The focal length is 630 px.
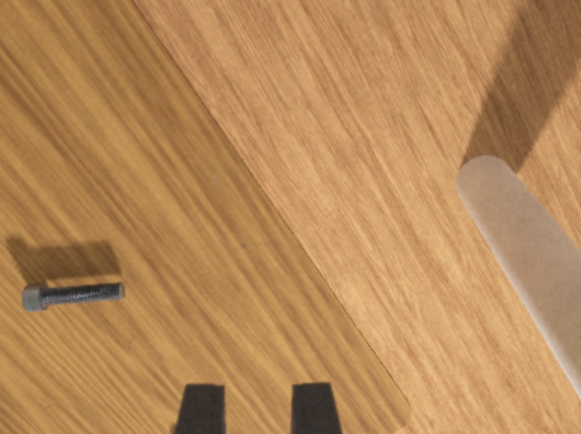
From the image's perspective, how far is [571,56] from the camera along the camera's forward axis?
93.7 cm

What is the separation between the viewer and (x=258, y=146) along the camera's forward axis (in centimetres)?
99.9

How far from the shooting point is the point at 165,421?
0.24 meters

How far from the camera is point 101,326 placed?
8.64 inches

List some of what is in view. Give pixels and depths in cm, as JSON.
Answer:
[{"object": "bolt", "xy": [68, 294], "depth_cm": 20.5}]

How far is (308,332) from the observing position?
0.724 feet

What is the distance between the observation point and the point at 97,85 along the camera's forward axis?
0.594 ft

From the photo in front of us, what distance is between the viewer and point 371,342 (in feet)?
3.84

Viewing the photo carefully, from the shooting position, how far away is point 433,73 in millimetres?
947
